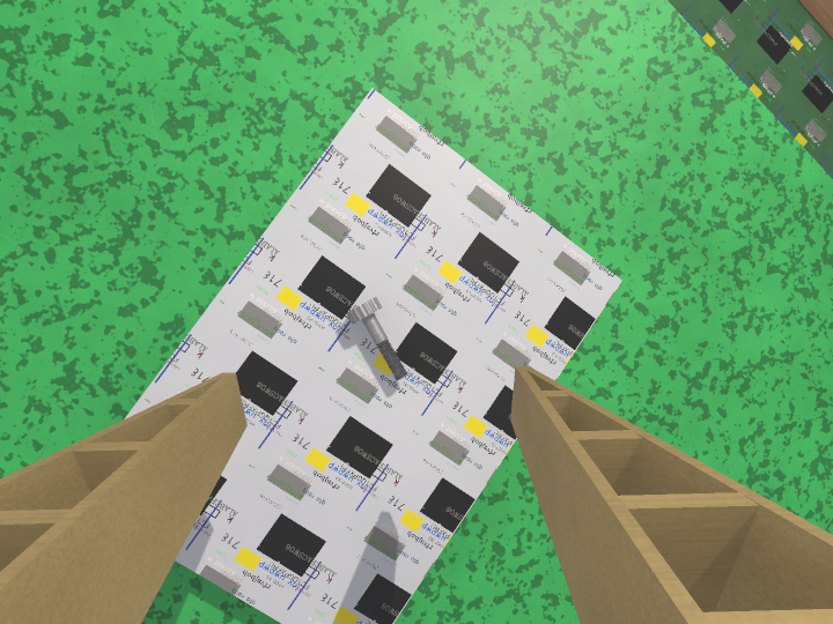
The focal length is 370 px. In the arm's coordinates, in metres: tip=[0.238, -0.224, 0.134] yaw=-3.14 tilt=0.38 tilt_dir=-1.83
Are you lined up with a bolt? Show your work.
Bolt: at (377, 334)
Where the gripper would land: (376, 363)
Offset right in the image ≈ 0.000 m
Offset up in the image ≈ 0.013 m
Image right, in the arm's axes = (cos(yaw), sin(yaw)) = (cos(-3.14), sin(-3.14)) = (-1.000, -0.002)
Image up, in the arm's axes = (-sin(yaw), cos(yaw)) = (0.002, -1.000)
Move = offset right × image right + offset up × image up = 0.000 × (-1.000, -0.002) + 0.013 × (0.002, -1.000) = (0.000, -0.013) m
Target = tip + move = (0.238, -0.224) + (0.000, -0.013) = (0.238, -0.237) m
Distance to move = √(0.000² + (-0.013)²) = 0.013 m
Lined up (within 0.02 m)? 0.013 < 0.02, so yes
